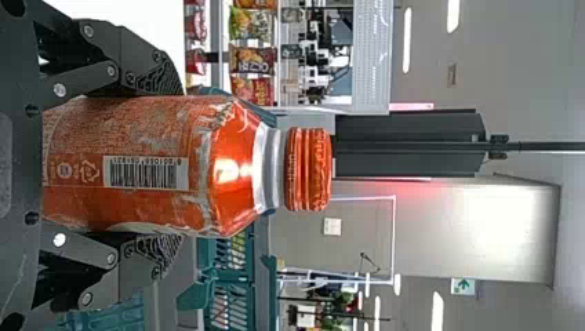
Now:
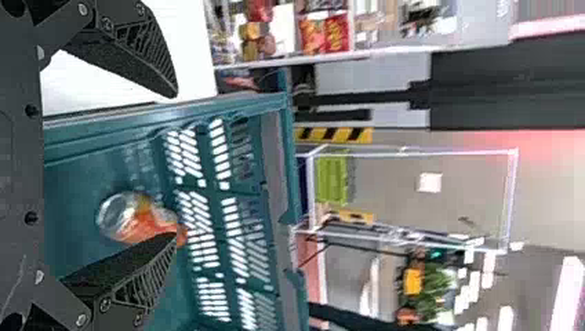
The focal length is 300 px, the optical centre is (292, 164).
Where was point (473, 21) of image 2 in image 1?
[363, 96]
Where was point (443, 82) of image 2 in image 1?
[344, 137]
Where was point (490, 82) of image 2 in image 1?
[377, 139]
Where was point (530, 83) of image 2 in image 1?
[402, 142]
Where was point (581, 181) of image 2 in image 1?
[436, 220]
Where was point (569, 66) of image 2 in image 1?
[423, 133]
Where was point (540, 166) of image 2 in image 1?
[410, 209]
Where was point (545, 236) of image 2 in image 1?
[418, 267]
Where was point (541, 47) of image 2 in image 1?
[406, 119]
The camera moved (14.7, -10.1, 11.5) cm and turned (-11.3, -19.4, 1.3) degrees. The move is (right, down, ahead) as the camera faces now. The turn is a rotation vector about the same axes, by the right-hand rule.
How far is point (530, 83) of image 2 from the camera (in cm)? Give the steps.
Same point in image 1: (402, 142)
Lens distortion: small
Without the rotation = (402, 142) rotated by (11.3, 19.4, -1.3) degrees = (547, 64)
Shift in y = 64 - 83 = -19 px
Pixels from centre = 64 - 164 = -100 px
Depth = (focal length · move down - pixels from centre · move ahead) / shift = (300 · (-10.1) - (-100) · 11.5) / (-19) = (-3030 - (-1150)) / (-19) = -1880 / (-19) = 98.9 cm
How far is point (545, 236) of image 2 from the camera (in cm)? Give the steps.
Same point in image 1: (418, 267)
Lens distortion: small
Without the rotation = (418, 267) rotated by (11.3, 19.4, -1.3) degrees = (554, 215)
Shift in y = 215 - 236 = -21 px
Pixels from centre = 215 - 164 = 51 px
Depth = (focal length · move down - pixels from centre · move ahead) / shift = (300 · (-10.1) - 51 · 11.5) / (-21) = (-3030 - 586.5) / (-21) = -3616.5 / (-21) = 172.2 cm
